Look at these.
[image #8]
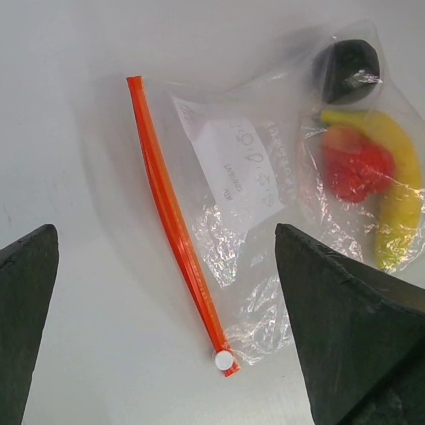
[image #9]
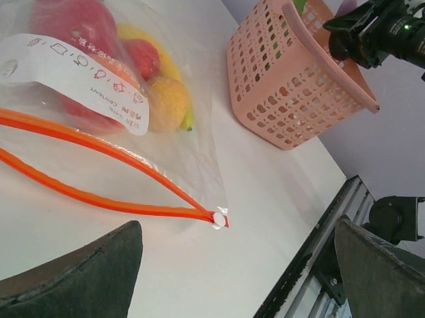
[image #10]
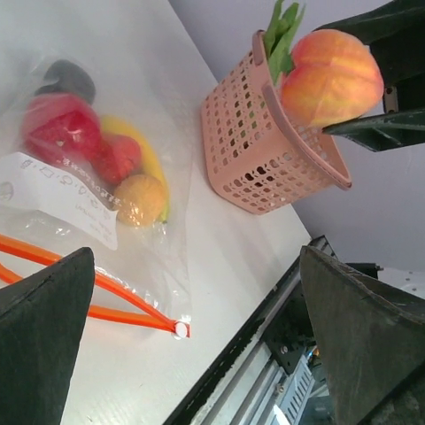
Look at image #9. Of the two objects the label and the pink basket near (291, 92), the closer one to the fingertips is the label.
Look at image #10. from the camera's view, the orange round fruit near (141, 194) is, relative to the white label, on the right.
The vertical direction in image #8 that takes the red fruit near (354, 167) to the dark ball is up.
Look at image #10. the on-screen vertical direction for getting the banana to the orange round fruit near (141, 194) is down
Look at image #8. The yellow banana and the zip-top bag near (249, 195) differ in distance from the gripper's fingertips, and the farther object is the yellow banana.
